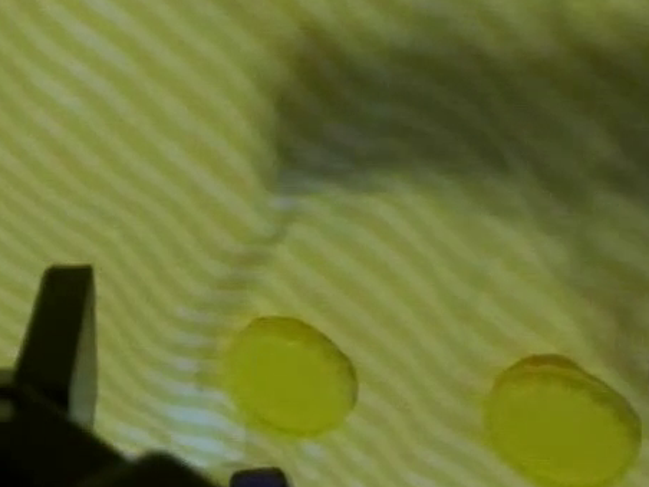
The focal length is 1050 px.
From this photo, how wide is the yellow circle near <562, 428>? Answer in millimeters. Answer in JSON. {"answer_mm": 32}
